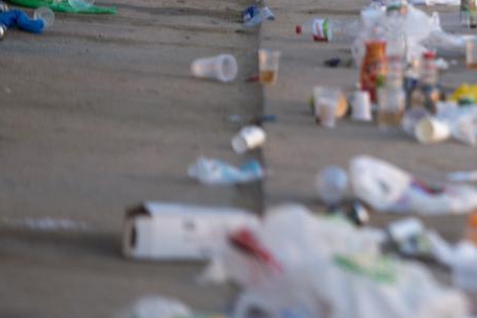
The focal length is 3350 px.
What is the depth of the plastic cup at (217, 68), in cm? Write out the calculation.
Edge pixels: (190, 65), (238, 69)
Actual size ≈ 21.3 cm
Apparent size = √((238 - 190)² + (69 - 65)²) = 48 px
Depth = focal length × actual size / apparent size = 3350 × 21.3 / 48 = 1486.6 cm
